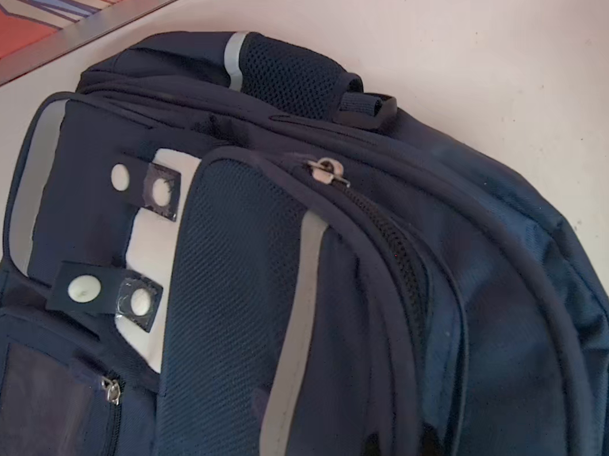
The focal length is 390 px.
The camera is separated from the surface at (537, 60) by 281 millimeters.
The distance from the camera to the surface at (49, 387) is 280 millimeters.
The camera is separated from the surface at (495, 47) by 292 millimeters.
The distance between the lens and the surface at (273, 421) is 139 millimeters.
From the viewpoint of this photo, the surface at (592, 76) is 268 millimeters away.
